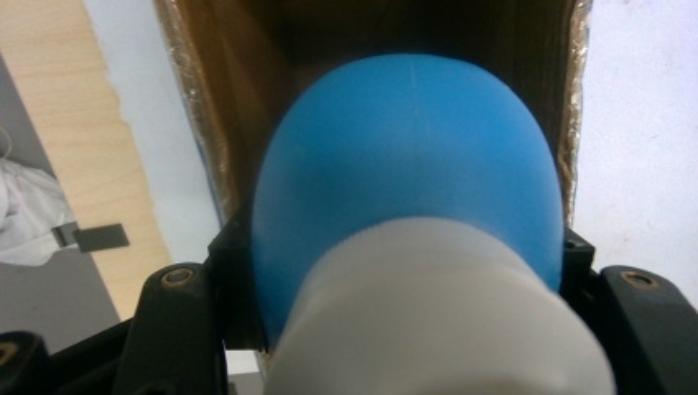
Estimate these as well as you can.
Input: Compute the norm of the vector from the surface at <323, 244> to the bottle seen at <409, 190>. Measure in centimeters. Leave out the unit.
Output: 2.2
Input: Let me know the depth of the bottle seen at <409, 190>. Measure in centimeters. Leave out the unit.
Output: 7.7
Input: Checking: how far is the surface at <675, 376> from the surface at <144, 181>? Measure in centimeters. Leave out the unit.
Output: 31.8
